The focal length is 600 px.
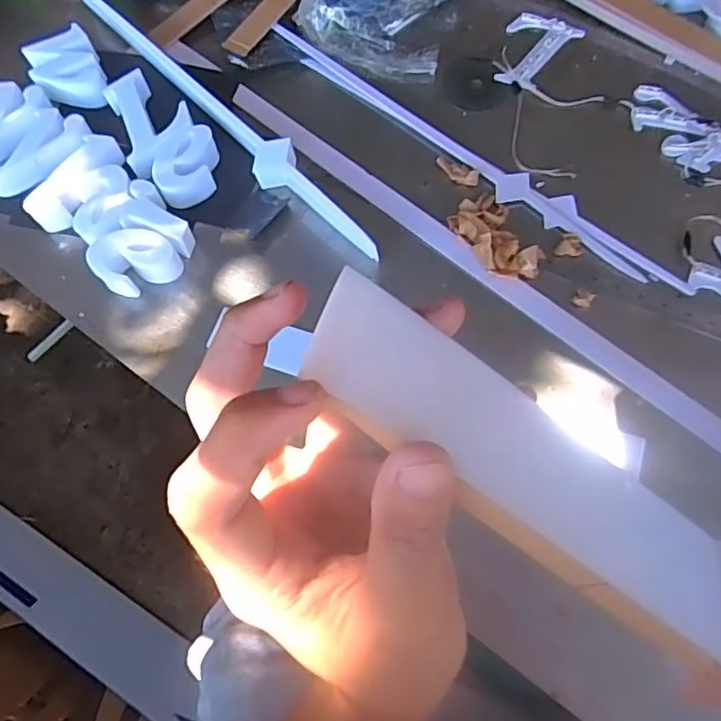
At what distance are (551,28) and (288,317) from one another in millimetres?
825

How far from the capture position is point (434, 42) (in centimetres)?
79.1

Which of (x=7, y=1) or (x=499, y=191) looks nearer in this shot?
(x=499, y=191)

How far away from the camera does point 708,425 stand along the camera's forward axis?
603 millimetres

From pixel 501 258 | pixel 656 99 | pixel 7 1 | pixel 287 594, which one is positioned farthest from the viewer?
pixel 7 1

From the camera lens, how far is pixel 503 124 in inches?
29.86

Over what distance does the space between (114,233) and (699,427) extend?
645 millimetres

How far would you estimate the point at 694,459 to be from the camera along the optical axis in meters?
0.597

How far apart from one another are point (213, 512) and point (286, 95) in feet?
2.575

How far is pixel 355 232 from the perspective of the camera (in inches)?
26.84

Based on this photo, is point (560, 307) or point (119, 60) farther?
point (119, 60)

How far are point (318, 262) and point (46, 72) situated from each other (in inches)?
17.68

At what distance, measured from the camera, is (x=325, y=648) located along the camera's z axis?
0.171 meters

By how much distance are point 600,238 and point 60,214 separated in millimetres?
629

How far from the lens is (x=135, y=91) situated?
74.6 cm

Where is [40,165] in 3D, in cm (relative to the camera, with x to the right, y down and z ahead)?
(-39.1, -23.9, 72.1)

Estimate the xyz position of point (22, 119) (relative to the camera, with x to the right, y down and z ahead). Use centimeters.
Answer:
(-42.8, -30.5, 74.3)

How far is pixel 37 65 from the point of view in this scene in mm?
773

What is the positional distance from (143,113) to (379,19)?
1.133ft

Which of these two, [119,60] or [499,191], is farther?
[119,60]

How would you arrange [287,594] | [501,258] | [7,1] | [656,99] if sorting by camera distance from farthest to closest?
1. [7,1]
2. [656,99]
3. [501,258]
4. [287,594]

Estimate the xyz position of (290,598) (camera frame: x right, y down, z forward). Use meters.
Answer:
(-0.019, 0.065, 0.166)

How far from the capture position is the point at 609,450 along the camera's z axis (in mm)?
622
